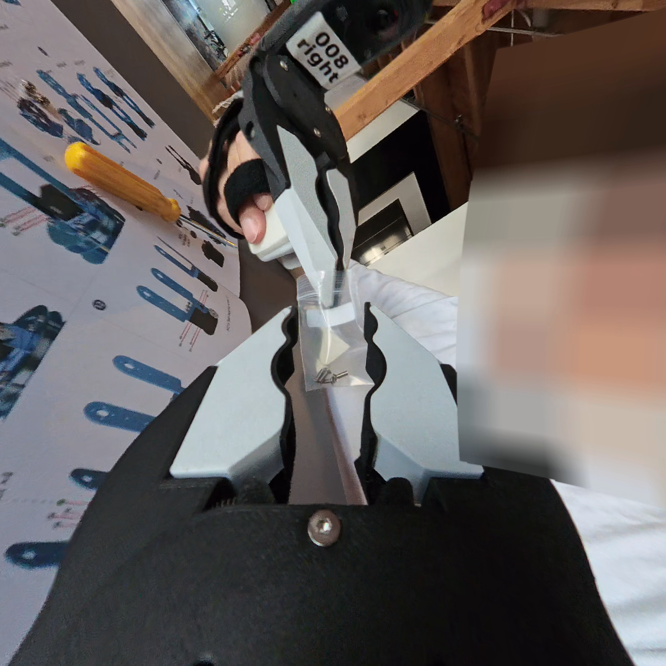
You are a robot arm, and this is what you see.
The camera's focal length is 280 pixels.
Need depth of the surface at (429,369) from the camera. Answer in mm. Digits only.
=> 91
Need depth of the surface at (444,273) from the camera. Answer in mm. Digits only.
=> 2699
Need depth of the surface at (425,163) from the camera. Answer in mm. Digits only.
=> 4877
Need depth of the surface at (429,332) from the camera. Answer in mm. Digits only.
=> 365
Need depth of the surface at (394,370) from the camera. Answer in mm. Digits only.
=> 91
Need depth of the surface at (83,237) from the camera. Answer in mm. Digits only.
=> 133
